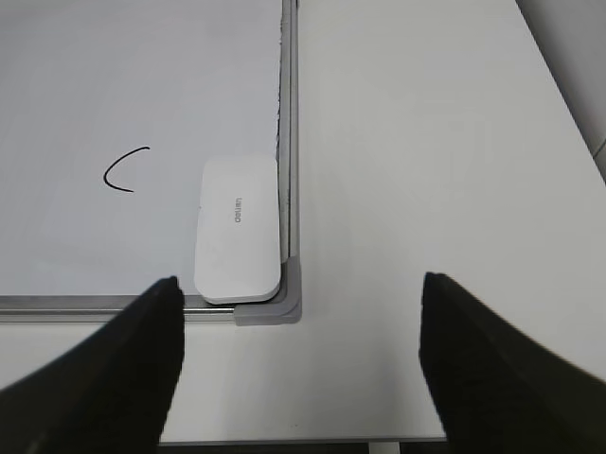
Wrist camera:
The depth at the spot at pixel (136, 130) is 43.9 cm.
The depth at the white table at (426, 142) is 43.8 cm.
The depth at the spot at pixel (313, 238) is 37.3 cm.
The depth at the spot at pixel (287, 371) is 30.9 cm.
The depth at the spot at pixel (321, 351) is 31.6 cm.
